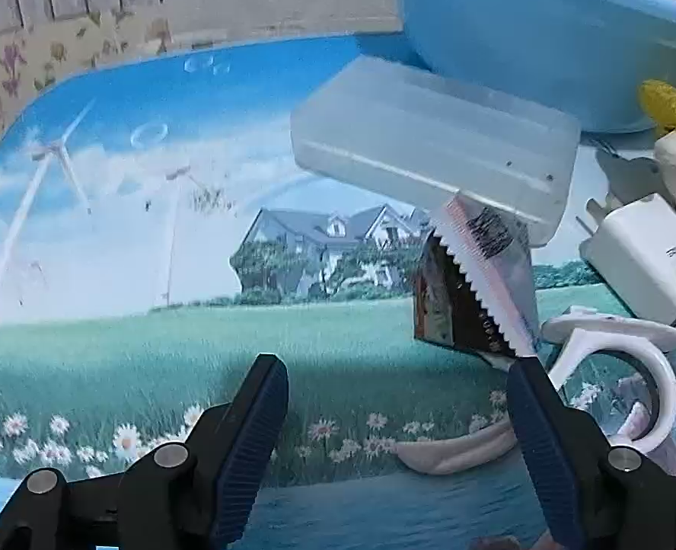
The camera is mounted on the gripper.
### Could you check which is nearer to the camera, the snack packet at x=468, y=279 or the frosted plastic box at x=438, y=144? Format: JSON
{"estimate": "snack packet"}

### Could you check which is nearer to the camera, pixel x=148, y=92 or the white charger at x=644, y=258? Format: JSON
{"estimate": "white charger at x=644, y=258"}

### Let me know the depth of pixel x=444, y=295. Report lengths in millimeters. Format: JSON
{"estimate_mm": 132}

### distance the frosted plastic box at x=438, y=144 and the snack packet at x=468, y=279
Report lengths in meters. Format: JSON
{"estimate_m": 0.067}

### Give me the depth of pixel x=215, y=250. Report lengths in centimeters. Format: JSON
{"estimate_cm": 17.5}

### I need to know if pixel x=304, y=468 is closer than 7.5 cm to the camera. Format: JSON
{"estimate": false}

